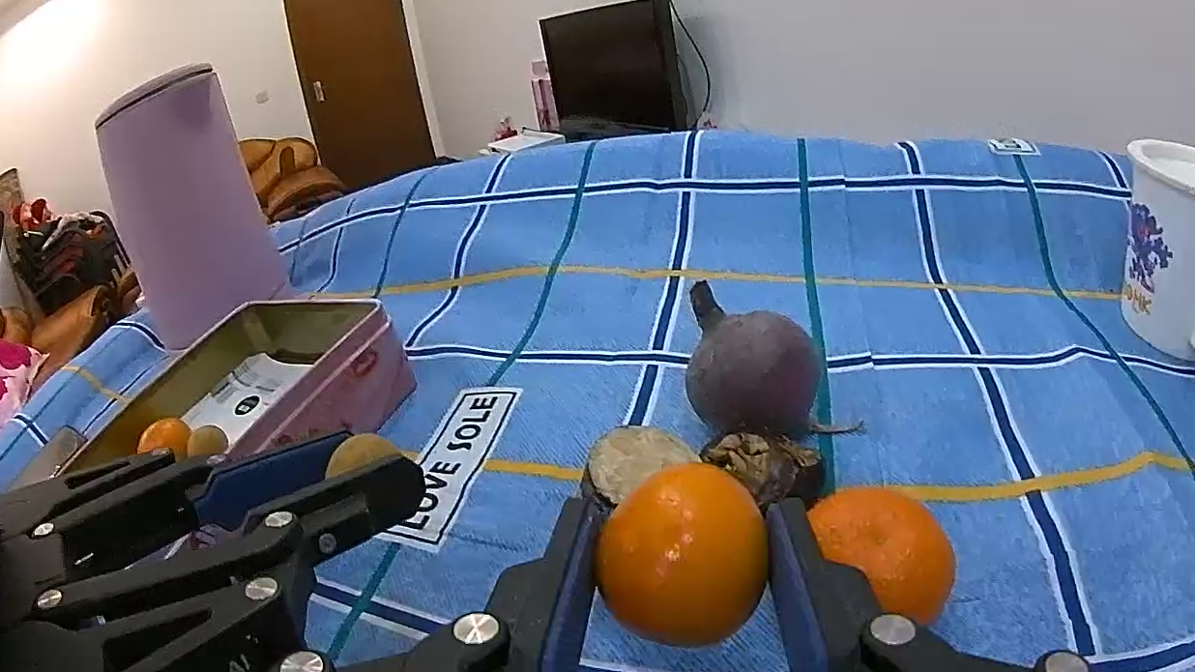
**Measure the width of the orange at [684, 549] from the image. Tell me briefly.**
Width-wise, the orange at [684, 549] comes in at 0.033 m.

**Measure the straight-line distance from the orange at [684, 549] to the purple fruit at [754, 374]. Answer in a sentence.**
Taking depth into account, the orange at [684, 549] and the purple fruit at [754, 374] are 0.109 m apart.

